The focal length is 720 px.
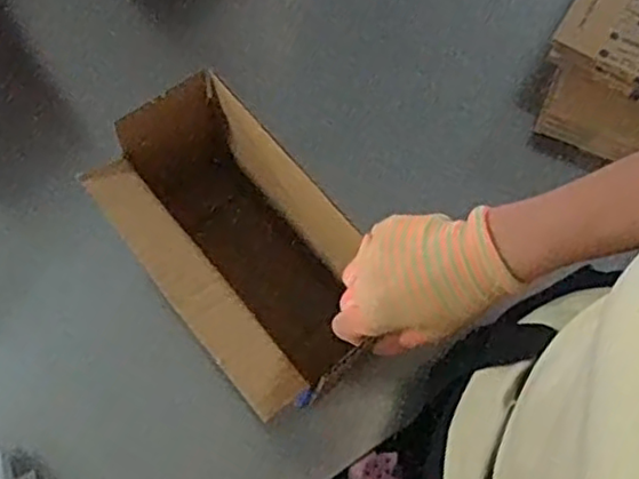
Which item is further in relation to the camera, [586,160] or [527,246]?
[586,160]

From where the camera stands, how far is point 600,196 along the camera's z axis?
1.496 feet

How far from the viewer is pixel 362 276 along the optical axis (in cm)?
49.9

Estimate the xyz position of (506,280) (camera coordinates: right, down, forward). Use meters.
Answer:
(0.116, 0.025, 0.465)

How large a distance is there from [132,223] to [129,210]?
10 mm

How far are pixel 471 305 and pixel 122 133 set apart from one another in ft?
0.974

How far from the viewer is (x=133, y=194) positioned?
546mm

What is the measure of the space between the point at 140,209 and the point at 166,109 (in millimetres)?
83

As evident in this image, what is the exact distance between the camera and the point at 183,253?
54.5 centimetres

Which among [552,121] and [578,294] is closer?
[578,294]

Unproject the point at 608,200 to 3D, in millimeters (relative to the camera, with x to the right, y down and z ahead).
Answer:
(173, -24, 452)

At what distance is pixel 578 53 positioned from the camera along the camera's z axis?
69.0 cm

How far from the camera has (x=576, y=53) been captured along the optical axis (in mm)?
691

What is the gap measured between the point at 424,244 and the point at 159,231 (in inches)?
7.89

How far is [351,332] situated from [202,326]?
0.109 metres

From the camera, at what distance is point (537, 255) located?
1.508ft

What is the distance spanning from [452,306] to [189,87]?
0.259 metres

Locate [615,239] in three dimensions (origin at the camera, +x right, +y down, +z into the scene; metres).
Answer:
(0.174, -0.001, 0.444)

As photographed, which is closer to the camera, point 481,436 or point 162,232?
point 481,436

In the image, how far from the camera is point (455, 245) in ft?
1.569

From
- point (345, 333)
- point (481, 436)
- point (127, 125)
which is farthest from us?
point (127, 125)

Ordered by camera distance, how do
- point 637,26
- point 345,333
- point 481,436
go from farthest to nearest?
point 637,26 > point 345,333 > point 481,436

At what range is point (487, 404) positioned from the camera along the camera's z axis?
0.458 m
